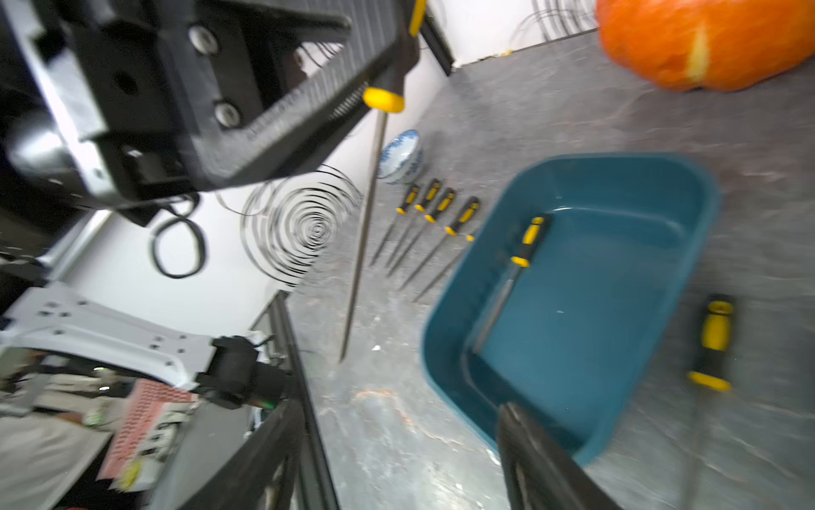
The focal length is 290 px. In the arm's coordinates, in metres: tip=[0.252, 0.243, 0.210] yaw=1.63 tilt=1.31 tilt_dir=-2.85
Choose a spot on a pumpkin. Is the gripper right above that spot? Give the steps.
Pumpkin: at (717, 45)
Spot straight below the gripper: (579, 486)
Gap right in the picture ≈ 0.220 m
Gap up in the picture ≈ 0.237 m
Picture right, in the arm's axes = (cos(yaw), sin(yaw)) = (cos(1.63), sin(1.63)) = (-0.059, 0.998)
Picture up, in the arm's axes = (-sin(yaw), cos(yaw)) = (-0.998, -0.059)
Move = gap right × picture right + gap up × picture up = 0.220 × (-0.059, 0.998) + 0.237 × (-0.998, -0.059) = (-0.250, 0.206) m
Target = tip + move = (0.252, 0.243) + (-0.250, 0.206) = (0.002, 0.449) m
Distance to move = √((-0.250)² + 0.206²) = 0.324 m
Lined up (within 0.02 m)? 0.324 ≥ 0.02, so no
